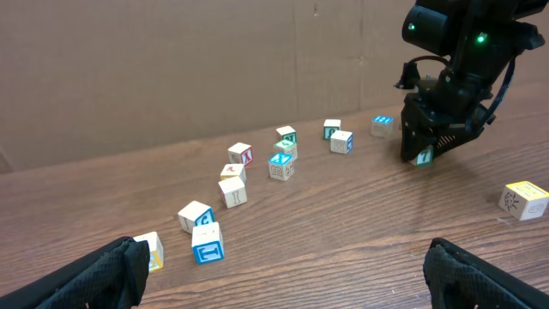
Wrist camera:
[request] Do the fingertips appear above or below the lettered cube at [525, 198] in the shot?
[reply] below
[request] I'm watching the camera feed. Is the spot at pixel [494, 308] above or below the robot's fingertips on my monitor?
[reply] below
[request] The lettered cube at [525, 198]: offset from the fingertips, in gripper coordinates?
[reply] 27.8 cm to the right, 10.6 cm down, 18.4 cm forward
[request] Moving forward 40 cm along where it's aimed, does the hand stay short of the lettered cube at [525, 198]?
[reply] no
